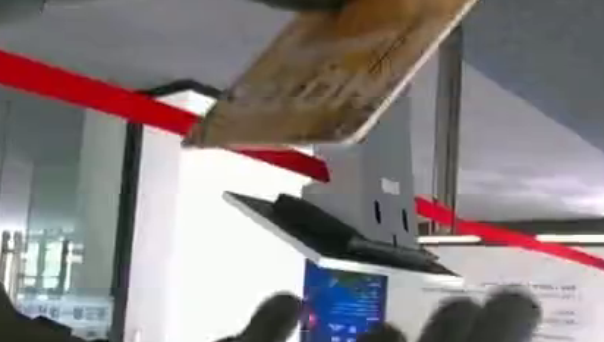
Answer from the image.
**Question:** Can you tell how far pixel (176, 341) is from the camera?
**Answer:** 3.149 metres.

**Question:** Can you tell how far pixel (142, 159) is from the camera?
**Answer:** 3.517 metres.

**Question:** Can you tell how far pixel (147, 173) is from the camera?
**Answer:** 3.465 metres.

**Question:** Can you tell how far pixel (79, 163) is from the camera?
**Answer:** 3.825 metres.

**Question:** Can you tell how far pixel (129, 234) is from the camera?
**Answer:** 3.422 metres.

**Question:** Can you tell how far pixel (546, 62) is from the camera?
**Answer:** 2.771 metres.

